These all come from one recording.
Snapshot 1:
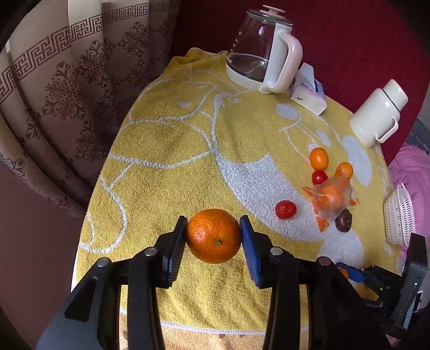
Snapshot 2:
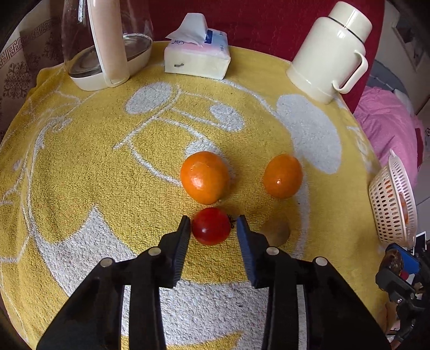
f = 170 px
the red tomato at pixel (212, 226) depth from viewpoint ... 111 millimetres
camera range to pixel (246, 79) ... 233 millimetres
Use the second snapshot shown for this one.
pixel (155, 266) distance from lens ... 68 millimetres
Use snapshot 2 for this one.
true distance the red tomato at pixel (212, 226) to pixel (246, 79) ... 235 millimetres
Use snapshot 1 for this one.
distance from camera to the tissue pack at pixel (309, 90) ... 304 millimetres
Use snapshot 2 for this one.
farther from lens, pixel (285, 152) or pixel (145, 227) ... pixel (285, 152)
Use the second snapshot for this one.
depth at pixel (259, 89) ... 226 millimetres
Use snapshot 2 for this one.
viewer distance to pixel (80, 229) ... 105 millimetres
